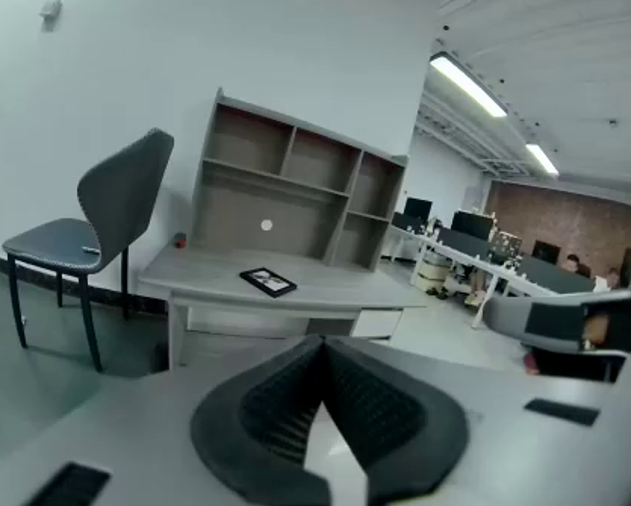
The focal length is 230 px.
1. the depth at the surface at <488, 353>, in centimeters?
190.9cm
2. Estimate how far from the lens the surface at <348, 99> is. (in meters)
0.930m
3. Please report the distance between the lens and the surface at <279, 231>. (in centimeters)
104.9cm
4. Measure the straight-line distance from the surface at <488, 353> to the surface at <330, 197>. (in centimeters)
226.3cm
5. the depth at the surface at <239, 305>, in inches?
25.0in
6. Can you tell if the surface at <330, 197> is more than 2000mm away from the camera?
Nope
